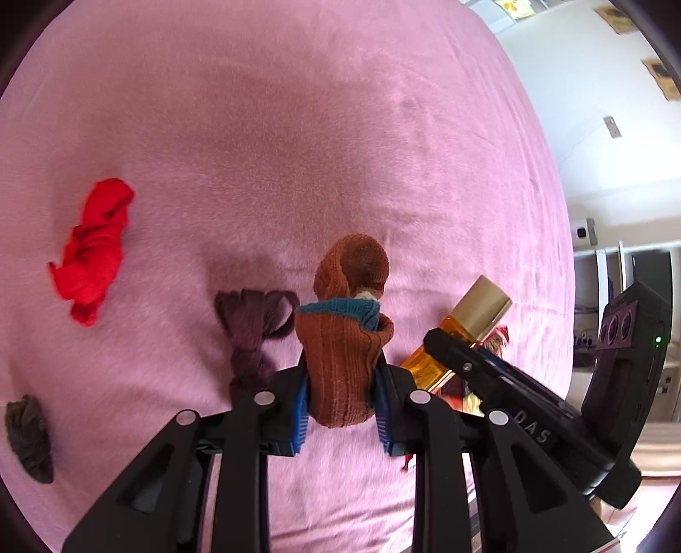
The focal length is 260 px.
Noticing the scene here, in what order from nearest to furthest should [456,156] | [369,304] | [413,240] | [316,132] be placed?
[369,304]
[316,132]
[413,240]
[456,156]

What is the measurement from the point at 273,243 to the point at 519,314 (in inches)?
14.80

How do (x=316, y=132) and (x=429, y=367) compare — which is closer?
(x=429, y=367)

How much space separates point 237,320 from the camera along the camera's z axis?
14.9cm

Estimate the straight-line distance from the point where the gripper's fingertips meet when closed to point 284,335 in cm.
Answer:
6.1

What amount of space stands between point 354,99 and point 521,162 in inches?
16.17

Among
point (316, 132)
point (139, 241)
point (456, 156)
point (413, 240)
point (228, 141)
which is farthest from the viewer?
point (456, 156)

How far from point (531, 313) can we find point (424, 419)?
42.5cm

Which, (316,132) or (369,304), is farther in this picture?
(316,132)

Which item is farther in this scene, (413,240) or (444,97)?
(444,97)

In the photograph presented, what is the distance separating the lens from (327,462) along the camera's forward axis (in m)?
0.186

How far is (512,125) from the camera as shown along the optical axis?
423 mm

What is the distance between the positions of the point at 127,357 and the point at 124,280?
5.3 cm

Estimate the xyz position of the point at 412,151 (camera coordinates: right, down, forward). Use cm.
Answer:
(7.7, -14.5, 25.0)

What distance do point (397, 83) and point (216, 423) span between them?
36.9 centimetres

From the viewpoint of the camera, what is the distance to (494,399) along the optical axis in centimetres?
9.5

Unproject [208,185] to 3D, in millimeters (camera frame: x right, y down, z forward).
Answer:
(-95, -72, 161)

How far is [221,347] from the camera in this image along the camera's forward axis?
0.161 metres

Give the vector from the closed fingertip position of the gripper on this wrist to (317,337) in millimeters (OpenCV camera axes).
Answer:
(-8, -17, -42)

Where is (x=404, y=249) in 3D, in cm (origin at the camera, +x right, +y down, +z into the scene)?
(5.8, -3.3, 23.4)

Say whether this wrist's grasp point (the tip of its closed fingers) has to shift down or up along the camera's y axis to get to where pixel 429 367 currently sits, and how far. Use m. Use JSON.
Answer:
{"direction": "down", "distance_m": 0.021}

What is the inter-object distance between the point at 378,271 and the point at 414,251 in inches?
5.79

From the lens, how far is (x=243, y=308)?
0.150 meters

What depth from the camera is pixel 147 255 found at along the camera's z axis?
141 mm

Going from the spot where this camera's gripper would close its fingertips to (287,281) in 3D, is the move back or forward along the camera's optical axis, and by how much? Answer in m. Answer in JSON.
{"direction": "forward", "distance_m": 0.054}

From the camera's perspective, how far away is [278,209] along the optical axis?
0.603 ft

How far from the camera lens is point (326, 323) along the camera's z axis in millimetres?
88
